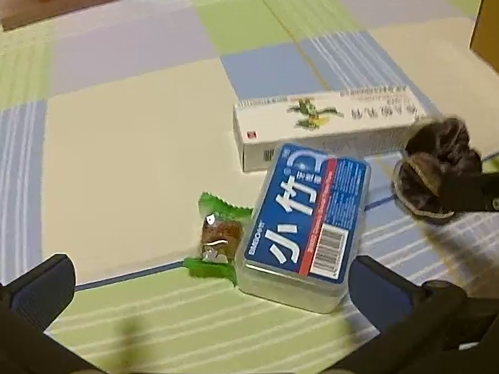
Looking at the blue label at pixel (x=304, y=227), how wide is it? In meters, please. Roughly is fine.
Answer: ~0.05 m
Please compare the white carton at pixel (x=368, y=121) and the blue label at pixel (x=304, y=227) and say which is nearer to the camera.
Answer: The blue label
